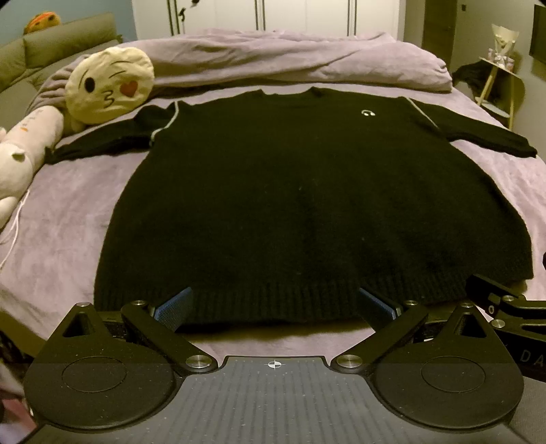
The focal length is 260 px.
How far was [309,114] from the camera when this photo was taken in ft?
1.638

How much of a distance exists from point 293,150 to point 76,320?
1.141 ft

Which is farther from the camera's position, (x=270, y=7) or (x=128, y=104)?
(x=270, y=7)

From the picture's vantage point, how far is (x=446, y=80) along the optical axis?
67.2 centimetres

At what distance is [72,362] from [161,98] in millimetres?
876

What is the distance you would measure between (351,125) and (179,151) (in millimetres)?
316

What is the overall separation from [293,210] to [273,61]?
64.9 centimetres

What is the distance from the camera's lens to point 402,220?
10.35 inches

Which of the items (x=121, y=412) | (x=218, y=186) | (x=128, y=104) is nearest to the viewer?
(x=121, y=412)

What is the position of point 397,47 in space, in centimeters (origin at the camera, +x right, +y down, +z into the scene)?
(45.1, -64.6, 67.9)

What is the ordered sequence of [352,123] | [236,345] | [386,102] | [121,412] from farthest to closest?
[386,102] > [352,123] > [236,345] > [121,412]

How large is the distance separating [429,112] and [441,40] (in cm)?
332.7

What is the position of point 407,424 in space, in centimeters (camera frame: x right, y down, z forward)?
(2.7, 3.9, 3.4)

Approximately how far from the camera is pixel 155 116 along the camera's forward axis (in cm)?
51.8

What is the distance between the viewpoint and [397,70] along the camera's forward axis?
663 millimetres

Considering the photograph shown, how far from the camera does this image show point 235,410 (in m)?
0.042

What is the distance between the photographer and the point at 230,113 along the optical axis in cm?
50.7

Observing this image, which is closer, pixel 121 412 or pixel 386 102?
pixel 121 412

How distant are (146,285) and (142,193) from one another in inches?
5.59

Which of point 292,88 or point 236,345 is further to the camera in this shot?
point 292,88

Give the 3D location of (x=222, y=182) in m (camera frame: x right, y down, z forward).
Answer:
(-0.065, -0.057, 0.323)

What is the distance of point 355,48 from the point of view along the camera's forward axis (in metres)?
0.728

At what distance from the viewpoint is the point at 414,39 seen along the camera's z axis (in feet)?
8.649
